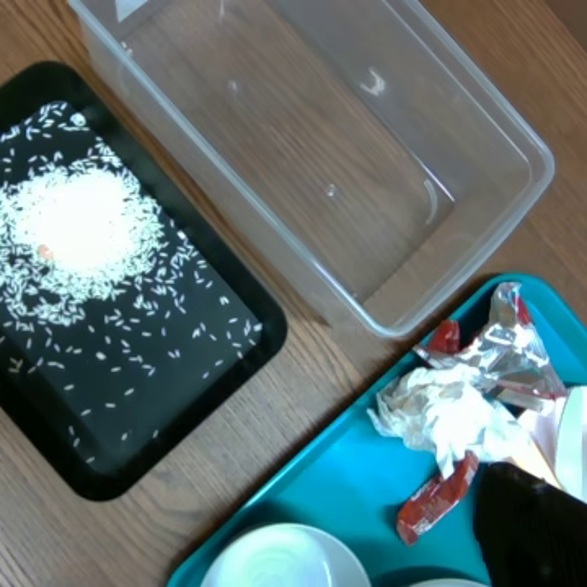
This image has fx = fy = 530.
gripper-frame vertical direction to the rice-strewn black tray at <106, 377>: Down
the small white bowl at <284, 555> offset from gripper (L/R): Right: 4.3cm
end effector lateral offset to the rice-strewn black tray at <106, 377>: Left: 8.8cm
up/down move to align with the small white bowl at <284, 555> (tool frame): Down: 27.4cm
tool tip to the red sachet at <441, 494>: 36.7cm
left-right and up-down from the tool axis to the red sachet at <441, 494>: Right: 16.3cm, then down: 24.1cm
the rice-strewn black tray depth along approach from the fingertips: 25.4cm
